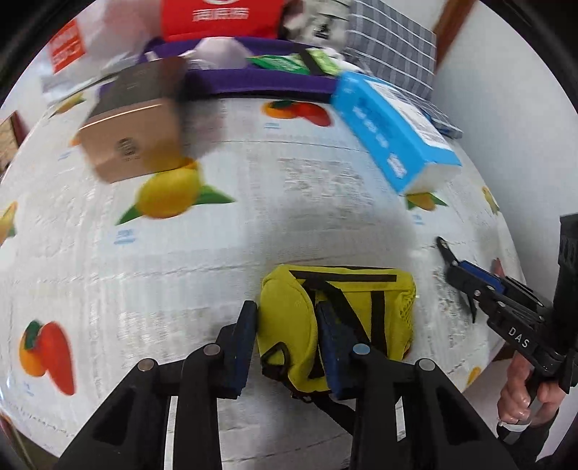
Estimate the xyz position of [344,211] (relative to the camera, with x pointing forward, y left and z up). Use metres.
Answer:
(0.170, -0.047, 0.031)

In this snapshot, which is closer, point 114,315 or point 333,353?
point 333,353

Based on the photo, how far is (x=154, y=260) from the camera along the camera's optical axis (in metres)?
0.12

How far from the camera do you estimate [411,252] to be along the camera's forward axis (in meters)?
0.17

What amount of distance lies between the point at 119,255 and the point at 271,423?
142 millimetres

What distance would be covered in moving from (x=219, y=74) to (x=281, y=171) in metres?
0.14

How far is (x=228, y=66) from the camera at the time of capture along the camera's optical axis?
223mm

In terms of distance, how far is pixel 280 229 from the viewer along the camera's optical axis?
152 mm

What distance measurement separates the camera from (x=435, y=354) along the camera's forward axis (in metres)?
0.14

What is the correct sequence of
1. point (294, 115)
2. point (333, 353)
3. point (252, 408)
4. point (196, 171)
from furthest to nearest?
1. point (294, 115)
2. point (196, 171)
3. point (252, 408)
4. point (333, 353)

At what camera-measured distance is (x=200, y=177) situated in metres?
0.16

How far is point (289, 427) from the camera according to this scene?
0.330 ft

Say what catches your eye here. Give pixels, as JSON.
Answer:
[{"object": "pouch", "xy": [343, 318]}]

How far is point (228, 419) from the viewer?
96 mm

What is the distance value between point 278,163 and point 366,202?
0.269 ft

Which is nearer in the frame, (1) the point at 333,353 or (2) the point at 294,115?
(1) the point at 333,353

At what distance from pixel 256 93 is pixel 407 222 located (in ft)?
0.72

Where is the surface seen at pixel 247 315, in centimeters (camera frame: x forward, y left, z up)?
(10.2, 1.8, -3.0)
